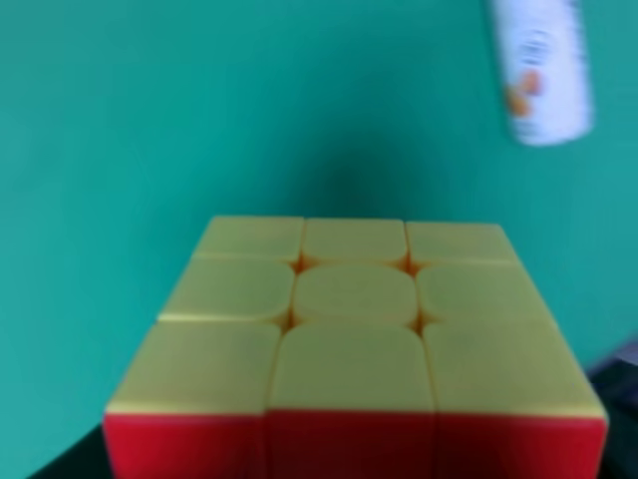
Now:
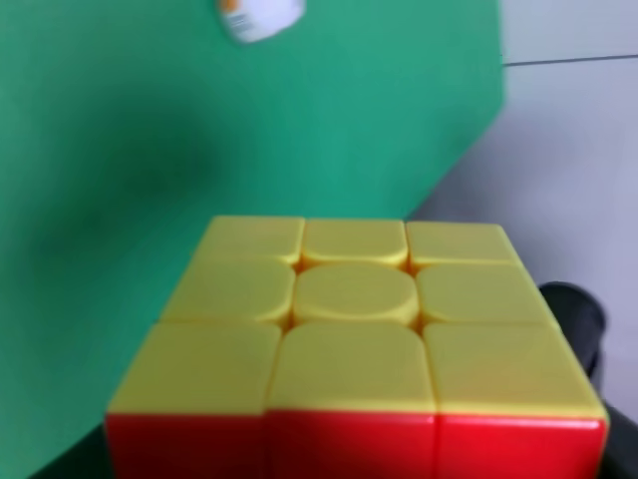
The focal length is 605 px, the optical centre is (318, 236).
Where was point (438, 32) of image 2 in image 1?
out of view
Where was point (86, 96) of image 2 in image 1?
[384, 173]
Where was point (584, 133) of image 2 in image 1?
out of view
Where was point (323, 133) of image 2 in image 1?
[577, 241]
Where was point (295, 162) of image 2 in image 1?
[543, 262]
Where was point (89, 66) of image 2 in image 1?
[393, 150]
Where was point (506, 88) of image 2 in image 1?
out of view
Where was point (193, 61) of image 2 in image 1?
[475, 158]
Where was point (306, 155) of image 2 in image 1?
[555, 258]
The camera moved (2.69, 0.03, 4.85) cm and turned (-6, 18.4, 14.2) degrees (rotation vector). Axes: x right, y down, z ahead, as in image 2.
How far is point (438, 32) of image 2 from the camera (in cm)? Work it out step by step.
Same point in image 1: out of view, so can't triangulate
Depth ~ 54.0 cm
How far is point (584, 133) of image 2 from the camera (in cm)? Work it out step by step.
Same point in image 1: out of view, so can't triangulate
Depth ~ 58.8 cm
